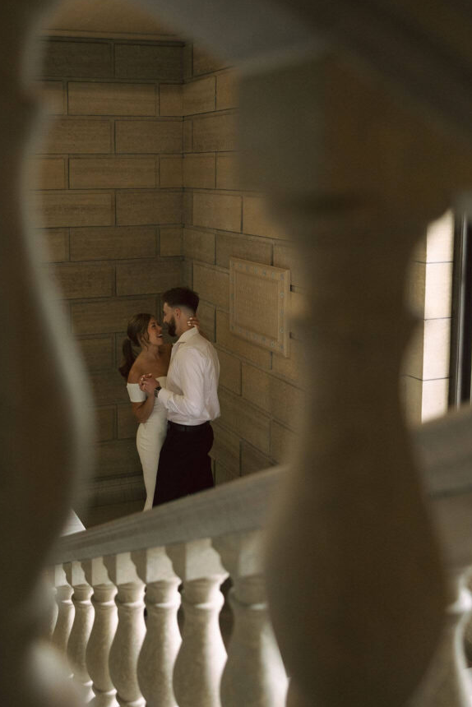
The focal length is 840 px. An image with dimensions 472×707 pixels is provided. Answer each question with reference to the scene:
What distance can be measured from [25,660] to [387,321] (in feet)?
1.00

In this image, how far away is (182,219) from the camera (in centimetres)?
789

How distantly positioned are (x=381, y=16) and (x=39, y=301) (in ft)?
0.83

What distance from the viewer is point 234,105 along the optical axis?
59cm

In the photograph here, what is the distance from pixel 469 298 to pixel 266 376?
7.08ft

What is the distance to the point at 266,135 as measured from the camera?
53 cm

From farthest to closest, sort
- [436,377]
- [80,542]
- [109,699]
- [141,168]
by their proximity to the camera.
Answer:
1. [141,168]
2. [436,377]
3. [109,699]
4. [80,542]

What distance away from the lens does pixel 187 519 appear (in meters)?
1.13

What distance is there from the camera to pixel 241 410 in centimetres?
681

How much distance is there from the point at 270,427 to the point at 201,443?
1.84 feet

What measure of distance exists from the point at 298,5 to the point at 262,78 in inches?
2.7

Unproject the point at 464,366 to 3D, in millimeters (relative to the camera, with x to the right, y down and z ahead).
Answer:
(1238, 69, 4563)

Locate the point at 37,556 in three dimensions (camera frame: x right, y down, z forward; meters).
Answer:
(-0.11, 0.11, 0.47)

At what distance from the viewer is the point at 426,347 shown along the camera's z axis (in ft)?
14.7

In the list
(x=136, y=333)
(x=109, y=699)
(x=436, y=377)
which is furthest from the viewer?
(x=136, y=333)

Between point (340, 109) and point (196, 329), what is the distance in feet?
17.0

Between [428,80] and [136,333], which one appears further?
[136,333]

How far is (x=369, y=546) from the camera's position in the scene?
1.83 feet

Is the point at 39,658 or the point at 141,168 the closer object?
the point at 39,658

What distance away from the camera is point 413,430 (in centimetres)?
81

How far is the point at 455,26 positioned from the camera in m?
0.50

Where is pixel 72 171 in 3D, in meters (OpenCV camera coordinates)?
(-1.46, -1.63, 7.49)
